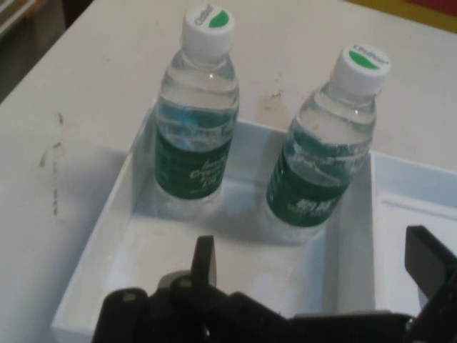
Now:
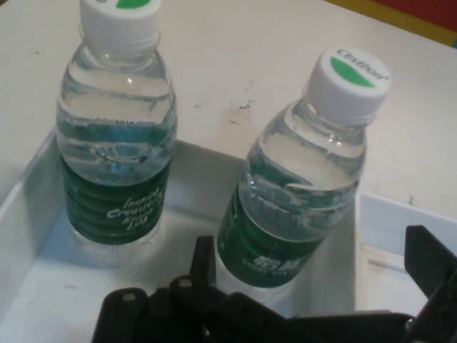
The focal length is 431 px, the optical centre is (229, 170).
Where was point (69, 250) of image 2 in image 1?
[155, 208]
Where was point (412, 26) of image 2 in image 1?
[421, 14]
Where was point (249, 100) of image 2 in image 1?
[279, 89]
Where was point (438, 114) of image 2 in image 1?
[444, 92]
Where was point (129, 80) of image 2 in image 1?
[210, 75]
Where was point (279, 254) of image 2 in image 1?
[315, 198]
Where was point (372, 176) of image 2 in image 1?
[387, 146]
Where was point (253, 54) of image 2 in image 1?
[280, 50]
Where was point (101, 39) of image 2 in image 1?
[194, 50]
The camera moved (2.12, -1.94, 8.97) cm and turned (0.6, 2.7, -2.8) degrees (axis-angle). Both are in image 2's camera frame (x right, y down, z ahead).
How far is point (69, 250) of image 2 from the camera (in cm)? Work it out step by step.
Match in image 1: (155, 208)
Lens distortion: small
Corrected for the turn = (155, 208) rotated by (-0.6, -2.7, 2.8) degrees = (132, 209)
Parallax in x = 132 - 69 = 63 px
Pixels from centre = 132 - 229 = -97 px
Depth = (focal length * move right - pixels from centre * move ahead) / parallax = (431 * 2.12 - (-97) * 8.97) / 63 = (913.72 - (-870.09)) / 63 = 1783.81 / 63 = 28.3 cm
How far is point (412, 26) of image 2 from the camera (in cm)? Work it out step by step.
Match in image 1: (421, 14)
Lens distortion: small
Corrected for the turn = (421, 14) rotated by (-0.6, -2.7, 2.8) degrees = (404, 31)
Parallax in x = 404 - 412 = -8 px, too small to triangulate
Estimated depth ~ 76.4 cm
